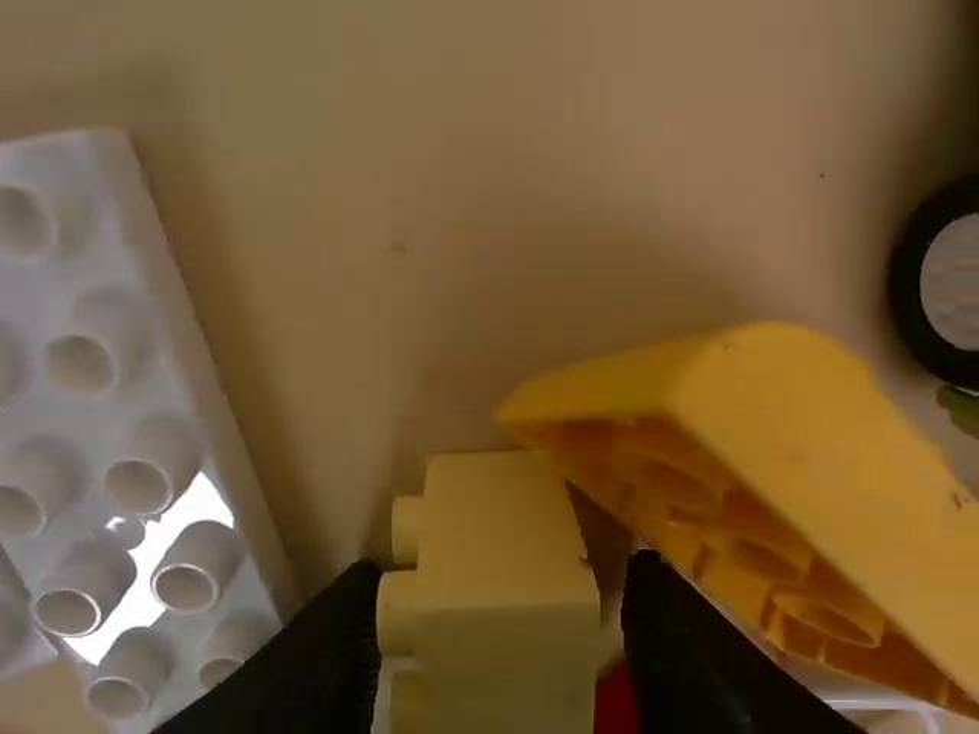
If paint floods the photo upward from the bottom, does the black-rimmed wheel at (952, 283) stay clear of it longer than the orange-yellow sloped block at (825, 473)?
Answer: Yes.
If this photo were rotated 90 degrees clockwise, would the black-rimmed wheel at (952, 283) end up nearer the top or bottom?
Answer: Bottom.
